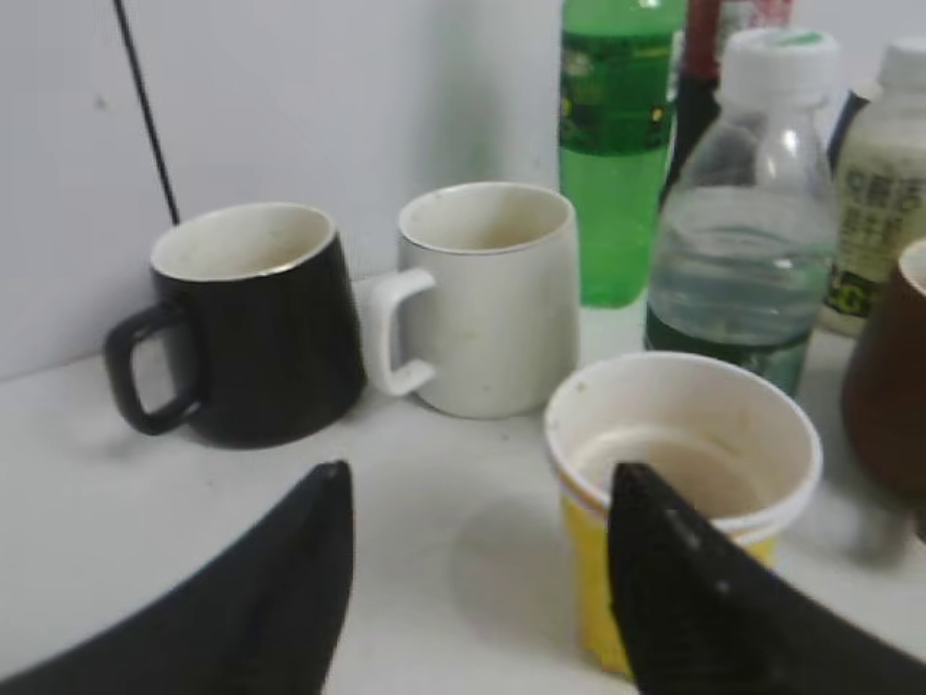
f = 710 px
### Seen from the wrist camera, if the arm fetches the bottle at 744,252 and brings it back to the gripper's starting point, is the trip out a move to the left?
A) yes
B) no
B

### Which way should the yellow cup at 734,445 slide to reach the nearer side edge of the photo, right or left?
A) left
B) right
B

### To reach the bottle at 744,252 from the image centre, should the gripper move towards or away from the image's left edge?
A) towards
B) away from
B

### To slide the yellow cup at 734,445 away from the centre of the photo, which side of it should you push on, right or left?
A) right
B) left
B

